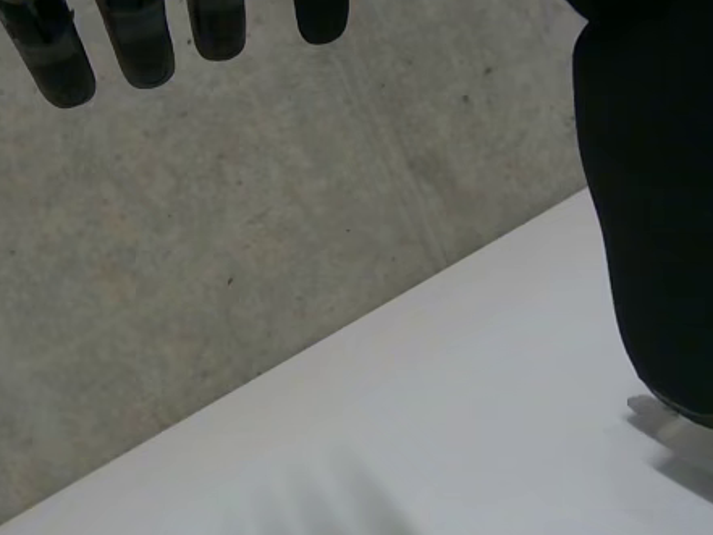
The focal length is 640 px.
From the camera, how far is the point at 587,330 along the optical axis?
41.4cm

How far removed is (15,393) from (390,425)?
37.6 centimetres

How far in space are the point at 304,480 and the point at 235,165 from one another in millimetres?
325

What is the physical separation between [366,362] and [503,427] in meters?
0.198

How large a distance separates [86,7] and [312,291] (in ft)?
1.092

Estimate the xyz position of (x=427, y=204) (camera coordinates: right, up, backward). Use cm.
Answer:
(7.5, 6.6, -67.6)

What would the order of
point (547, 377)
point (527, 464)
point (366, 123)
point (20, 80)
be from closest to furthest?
point (527, 464)
point (547, 377)
point (20, 80)
point (366, 123)

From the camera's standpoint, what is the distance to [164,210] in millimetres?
599

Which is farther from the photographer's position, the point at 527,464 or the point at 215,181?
the point at 215,181

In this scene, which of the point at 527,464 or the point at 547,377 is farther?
the point at 547,377

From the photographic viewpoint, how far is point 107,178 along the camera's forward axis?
580mm

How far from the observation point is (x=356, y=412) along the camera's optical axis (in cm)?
46.0

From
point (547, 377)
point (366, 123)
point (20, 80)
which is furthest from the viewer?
point (366, 123)

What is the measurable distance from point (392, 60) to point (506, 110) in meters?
0.140

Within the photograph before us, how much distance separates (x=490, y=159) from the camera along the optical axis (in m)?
0.692

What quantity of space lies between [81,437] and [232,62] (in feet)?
1.269

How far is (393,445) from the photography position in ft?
1.298

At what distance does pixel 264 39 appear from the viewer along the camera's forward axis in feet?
1.992

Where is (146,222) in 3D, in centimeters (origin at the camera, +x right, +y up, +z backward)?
(-19.8, 4.2, -59.5)

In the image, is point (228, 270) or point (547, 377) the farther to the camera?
point (228, 270)

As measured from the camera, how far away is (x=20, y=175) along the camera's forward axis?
559mm

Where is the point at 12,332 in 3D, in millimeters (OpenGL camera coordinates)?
(-316, -60, -572)

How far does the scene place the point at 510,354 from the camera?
0.434 metres
